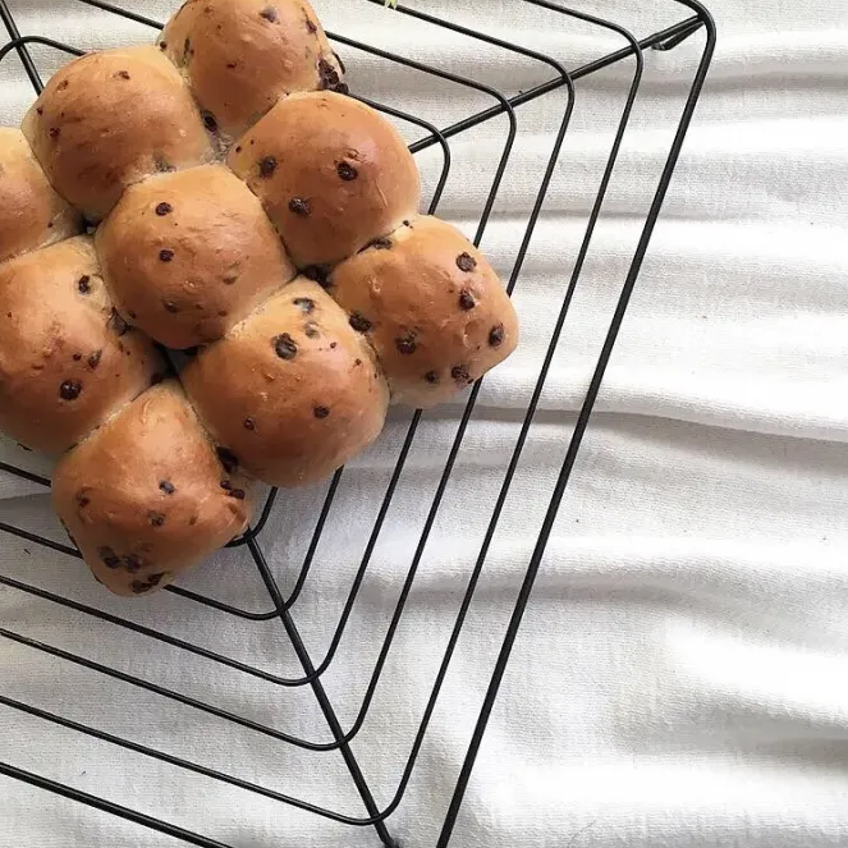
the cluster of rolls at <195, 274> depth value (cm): 57.9
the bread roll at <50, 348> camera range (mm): 582
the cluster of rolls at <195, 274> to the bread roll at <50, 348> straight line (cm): 5.2
